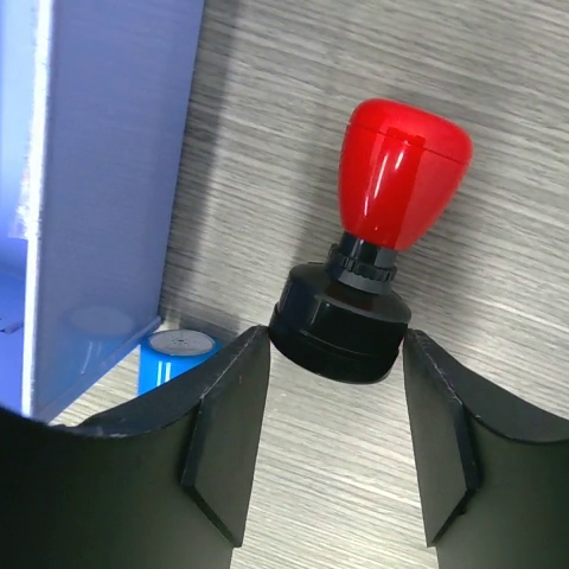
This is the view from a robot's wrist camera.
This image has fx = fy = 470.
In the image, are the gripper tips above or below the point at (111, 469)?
Above

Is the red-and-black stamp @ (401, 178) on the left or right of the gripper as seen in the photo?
Right

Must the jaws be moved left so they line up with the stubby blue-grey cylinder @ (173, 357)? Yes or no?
Yes

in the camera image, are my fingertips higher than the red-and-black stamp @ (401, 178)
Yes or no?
No

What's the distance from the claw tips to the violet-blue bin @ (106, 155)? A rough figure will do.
8 centimeters

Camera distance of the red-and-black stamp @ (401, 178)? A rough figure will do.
12 centimeters

